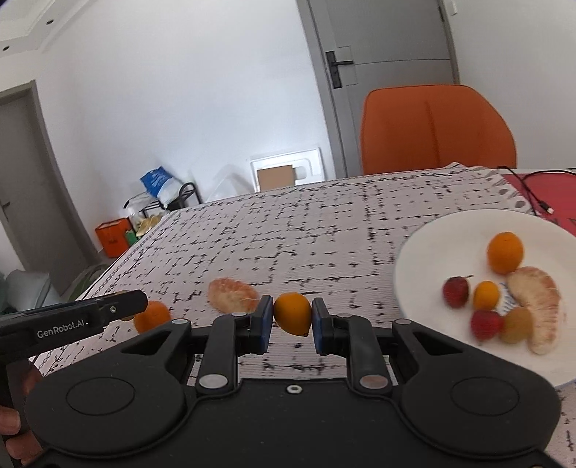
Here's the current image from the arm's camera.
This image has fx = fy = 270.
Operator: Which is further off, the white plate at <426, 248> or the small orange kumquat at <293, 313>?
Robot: The white plate is the farther one.
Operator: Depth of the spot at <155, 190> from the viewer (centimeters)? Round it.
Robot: The camera is 175 cm from the spot at <155, 190>.
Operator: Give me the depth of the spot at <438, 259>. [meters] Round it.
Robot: Maybe 0.22 m.
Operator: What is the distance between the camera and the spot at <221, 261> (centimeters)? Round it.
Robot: Its depth is about 34 cm.
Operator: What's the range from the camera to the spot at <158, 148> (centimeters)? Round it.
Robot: About 182 cm.
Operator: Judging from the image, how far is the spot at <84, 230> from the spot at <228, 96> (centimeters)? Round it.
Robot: 195 cm or so.
